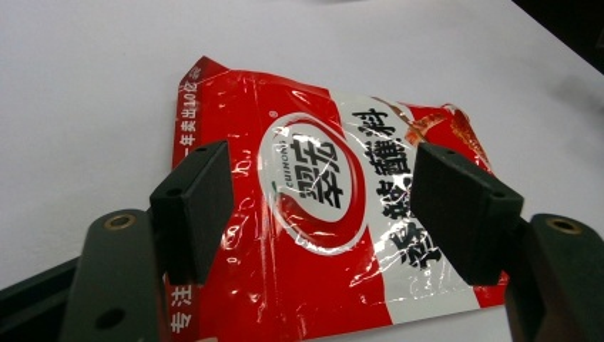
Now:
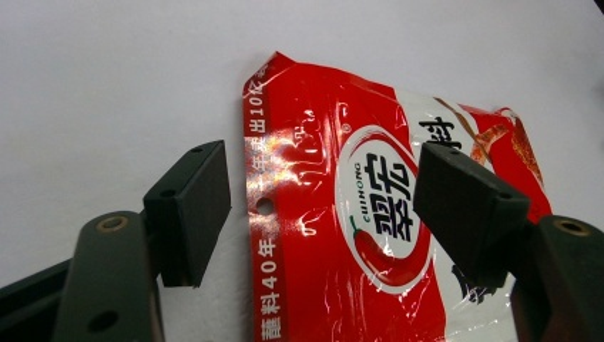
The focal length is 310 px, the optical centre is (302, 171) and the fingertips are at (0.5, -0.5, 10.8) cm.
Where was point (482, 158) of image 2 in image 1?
[417, 140]
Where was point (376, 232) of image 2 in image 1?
[300, 196]
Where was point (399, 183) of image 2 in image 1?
[326, 157]
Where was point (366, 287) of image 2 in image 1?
[290, 245]
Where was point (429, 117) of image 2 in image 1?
[362, 109]
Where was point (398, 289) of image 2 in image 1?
[329, 251]
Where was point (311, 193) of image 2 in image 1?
[234, 163]
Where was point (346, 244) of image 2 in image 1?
[268, 205]
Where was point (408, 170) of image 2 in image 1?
[336, 147]
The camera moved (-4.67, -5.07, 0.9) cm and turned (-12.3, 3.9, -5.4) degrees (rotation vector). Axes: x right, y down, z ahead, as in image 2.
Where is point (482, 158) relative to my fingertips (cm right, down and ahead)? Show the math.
In image 1: (417, 140)
Lens distortion: small
With the camera's turn undone = (417, 140) rotated by (12.3, -3.9, 5.4) degrees = (403, 82)
Disparity in x = 403 - 482 = -79 px
Pixels from centre = 403 - 302 = 101 px
Depth = (focal length * move right - pixels from centre * move ahead) / disparity = (310 * (-4.67) - 101 * 0.9) / (-79) = (-1447.7 - 90.9) / (-79) = -1538.6 / (-79) = 19.5 cm
Right of the camera = (x - centre x) * depth / focal length = (482 - 302) * 19.5 / 310 = 11.3 cm
Down from the camera = (y - centre y) * depth / focal length = (158 - 171) * 19.5 / 310 = -0.8 cm
From the fingertips = (right, down, depth) - fingertips = (11.3, -0.8, 19.5) - (0.5, -0.5, 10.8) = (10.8, -0.3, 8.7) cm
Between the fingers? no
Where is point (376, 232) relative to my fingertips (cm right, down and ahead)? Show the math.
In image 1: (300, 196)
Lens distortion: small
With the camera's turn undone = (300, 196) rotated by (12.3, -3.9, 5.4) degrees = (280, 128)
Disparity in y = 128 - 232 = -104 px
Pixels from centre = 128 - 171 = -43 px
Depth = (focal length * move down - pixels from centre * move ahead) / disparity = (310 * (-5.07) - (-43) * 0.9) / (-104) = (-1571.7 - (-38.7)) / (-104) = -1533 / (-104) = 14.7 cm
Right of the camera = (x - centre x) * depth / focal length = (376 - 302) * 14.7 / 310 = 3.5 cm
Down from the camera = (y - centre y) * depth / focal length = (232 - 171) * 14.7 / 310 = 2.9 cm
From the fingertips = (right, down, depth) - fingertips = (3.5, 2.9, 14.7) - (0.5, -0.5, 10.8) = (3.0, 3.4, 3.9) cm
Between the fingers? no
